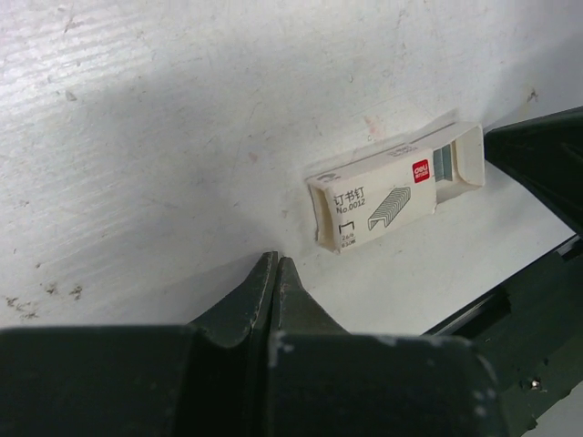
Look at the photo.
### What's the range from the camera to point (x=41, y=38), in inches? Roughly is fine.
4

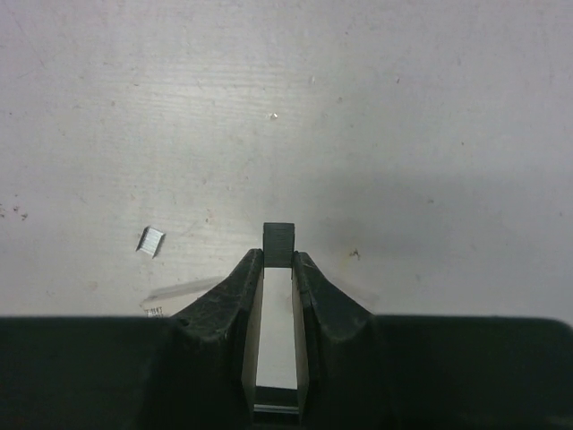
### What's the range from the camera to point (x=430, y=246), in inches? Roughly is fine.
9

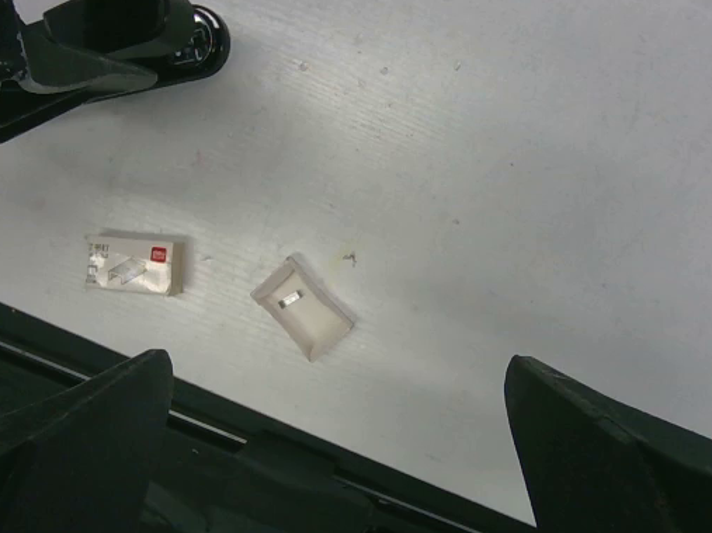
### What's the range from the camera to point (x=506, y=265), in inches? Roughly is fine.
12

